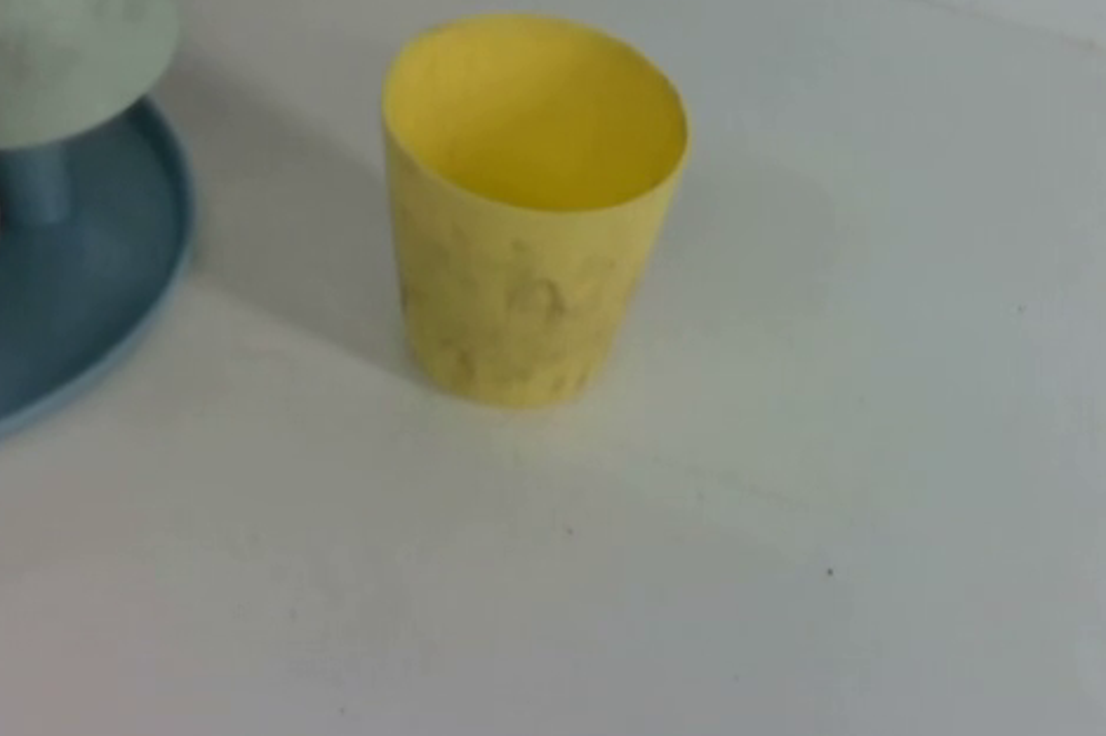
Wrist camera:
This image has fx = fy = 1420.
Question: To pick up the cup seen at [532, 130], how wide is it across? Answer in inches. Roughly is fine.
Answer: Roughly 3 inches

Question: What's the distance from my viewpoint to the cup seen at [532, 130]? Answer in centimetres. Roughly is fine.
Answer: Roughly 39 centimetres

